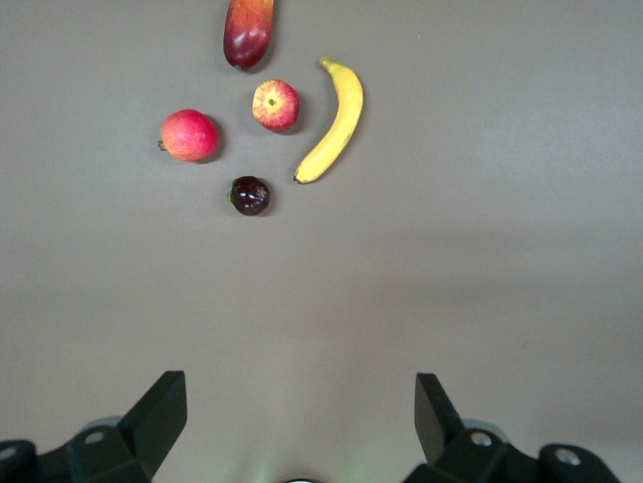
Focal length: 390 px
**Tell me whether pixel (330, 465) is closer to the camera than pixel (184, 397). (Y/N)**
N

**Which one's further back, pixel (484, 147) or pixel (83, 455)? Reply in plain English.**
Pixel (484, 147) is more distant.

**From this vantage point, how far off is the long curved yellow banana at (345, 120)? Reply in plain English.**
Roughly 0.572 m from the viewpoint.

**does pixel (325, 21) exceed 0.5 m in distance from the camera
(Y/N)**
Y

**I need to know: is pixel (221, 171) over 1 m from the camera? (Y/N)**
N

